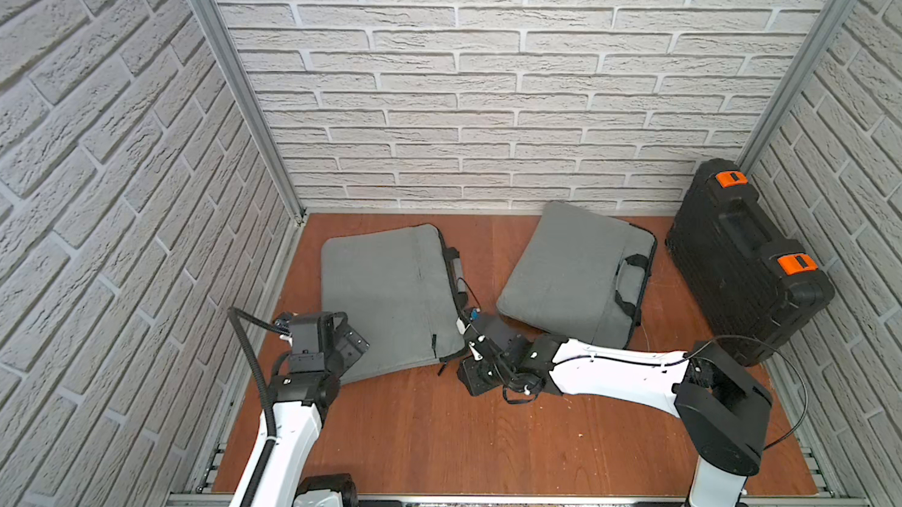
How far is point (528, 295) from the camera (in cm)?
101.8
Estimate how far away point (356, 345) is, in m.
0.770
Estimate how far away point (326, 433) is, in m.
0.857
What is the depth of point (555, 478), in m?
0.812
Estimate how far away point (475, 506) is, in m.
0.783
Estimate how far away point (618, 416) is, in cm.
88.3
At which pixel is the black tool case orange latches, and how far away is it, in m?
(746, 278), 0.855 m
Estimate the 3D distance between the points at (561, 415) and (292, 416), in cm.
53.2
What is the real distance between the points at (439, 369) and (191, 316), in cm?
48.3
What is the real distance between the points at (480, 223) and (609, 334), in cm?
45.9
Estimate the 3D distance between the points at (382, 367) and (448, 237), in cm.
40.1
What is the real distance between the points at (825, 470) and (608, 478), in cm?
44.6
